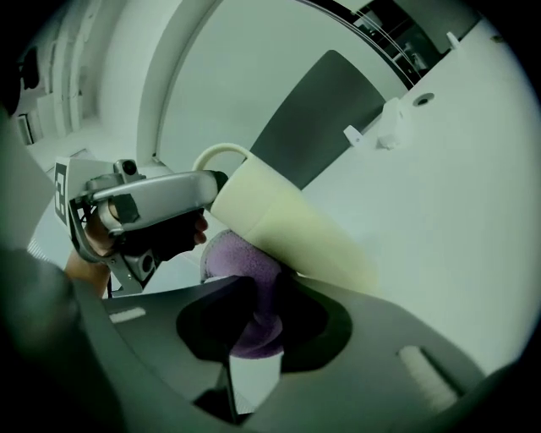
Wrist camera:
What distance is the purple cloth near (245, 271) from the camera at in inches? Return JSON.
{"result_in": 3.8}
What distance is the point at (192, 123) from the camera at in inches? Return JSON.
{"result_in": 23.4}
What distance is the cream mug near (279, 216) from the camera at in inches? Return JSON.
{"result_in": 3.0}
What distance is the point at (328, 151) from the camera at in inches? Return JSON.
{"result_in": 15.1}
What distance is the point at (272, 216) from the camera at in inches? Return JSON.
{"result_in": 3.0}
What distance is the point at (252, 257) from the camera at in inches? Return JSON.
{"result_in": 3.8}
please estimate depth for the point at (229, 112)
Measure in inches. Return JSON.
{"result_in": 20.9}
